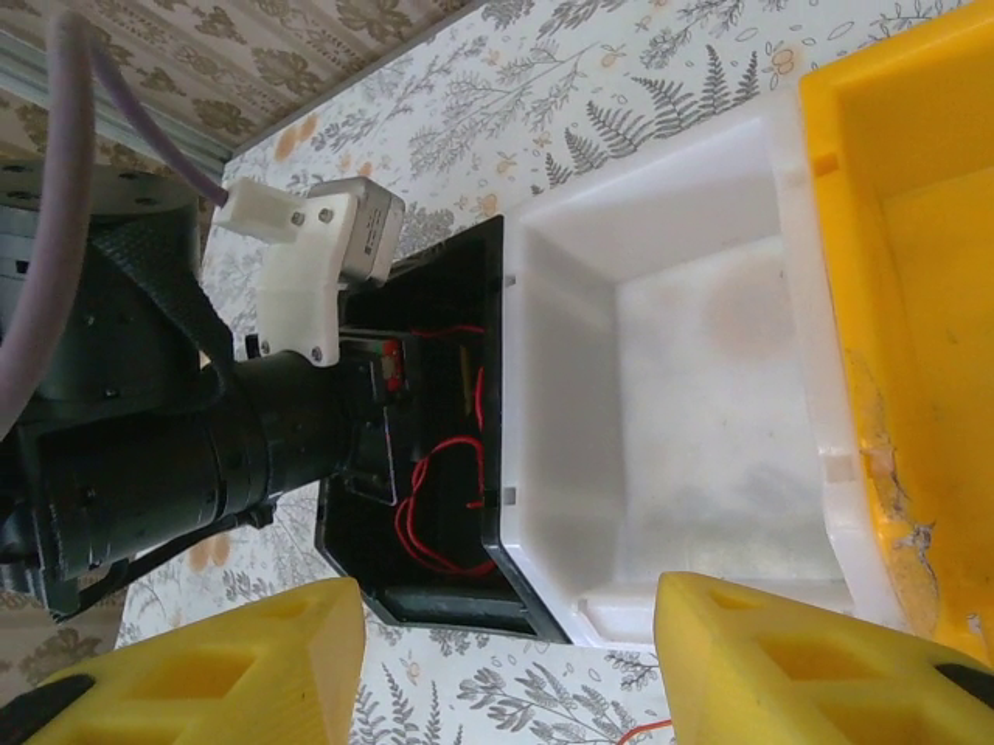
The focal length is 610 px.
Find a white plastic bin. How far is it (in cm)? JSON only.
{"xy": [677, 426], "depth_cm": 27.1}
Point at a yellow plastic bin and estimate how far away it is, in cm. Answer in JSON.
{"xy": [898, 115], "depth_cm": 20.0}
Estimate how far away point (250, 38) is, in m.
0.58
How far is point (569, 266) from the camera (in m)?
0.28
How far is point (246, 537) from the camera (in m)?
0.49
